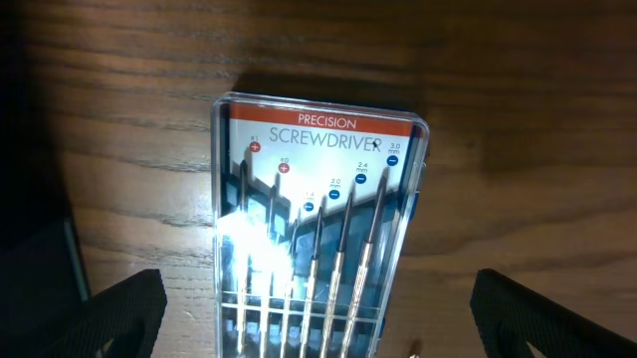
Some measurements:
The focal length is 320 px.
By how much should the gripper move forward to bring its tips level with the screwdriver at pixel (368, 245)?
3.6 cm
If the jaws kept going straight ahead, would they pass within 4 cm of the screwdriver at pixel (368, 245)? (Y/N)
Y
